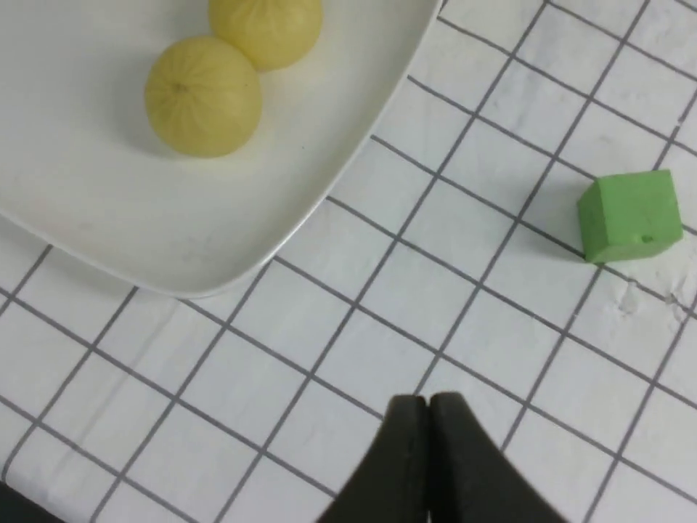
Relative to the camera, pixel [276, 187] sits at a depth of 33 cm.
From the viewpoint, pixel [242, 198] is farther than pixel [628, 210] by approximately 4 cm.
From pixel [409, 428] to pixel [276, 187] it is 25 cm.
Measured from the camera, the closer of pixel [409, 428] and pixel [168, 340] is pixel [409, 428].
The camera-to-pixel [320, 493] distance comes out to 30 cm.
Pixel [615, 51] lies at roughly 35 cm from the camera.
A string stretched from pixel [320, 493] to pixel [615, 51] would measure 27 cm.
